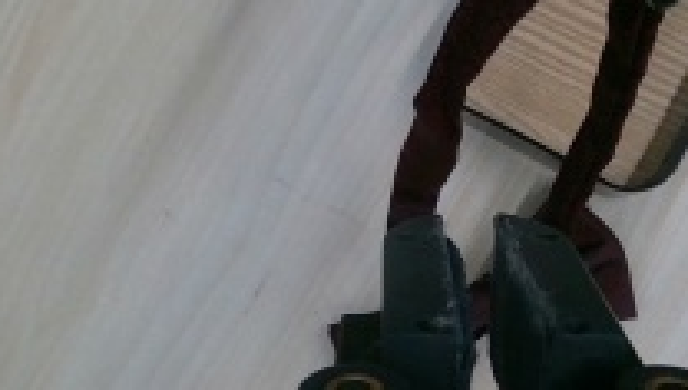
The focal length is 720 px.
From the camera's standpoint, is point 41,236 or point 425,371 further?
point 41,236

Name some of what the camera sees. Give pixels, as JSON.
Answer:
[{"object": "strap", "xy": [451, 117]}]

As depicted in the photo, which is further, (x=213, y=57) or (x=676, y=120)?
(x=213, y=57)

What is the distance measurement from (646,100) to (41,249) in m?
0.267

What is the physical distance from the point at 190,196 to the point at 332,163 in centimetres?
6.4

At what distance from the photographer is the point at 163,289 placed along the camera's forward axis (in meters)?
0.316

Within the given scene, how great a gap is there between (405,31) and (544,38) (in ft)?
0.192

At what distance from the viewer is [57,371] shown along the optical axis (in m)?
0.322

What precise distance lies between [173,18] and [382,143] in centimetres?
10.9

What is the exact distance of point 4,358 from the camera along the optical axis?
0.327m

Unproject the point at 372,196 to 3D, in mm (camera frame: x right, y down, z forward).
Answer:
(12, 1, 305)

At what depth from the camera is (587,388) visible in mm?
75

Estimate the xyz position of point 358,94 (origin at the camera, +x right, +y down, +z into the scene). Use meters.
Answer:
(0.007, -0.043, 0.310)

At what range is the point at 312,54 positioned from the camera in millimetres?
315

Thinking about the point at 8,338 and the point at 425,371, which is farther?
the point at 8,338

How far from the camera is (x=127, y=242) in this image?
0.322m

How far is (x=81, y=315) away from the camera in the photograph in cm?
32.2

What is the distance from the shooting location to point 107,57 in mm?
332
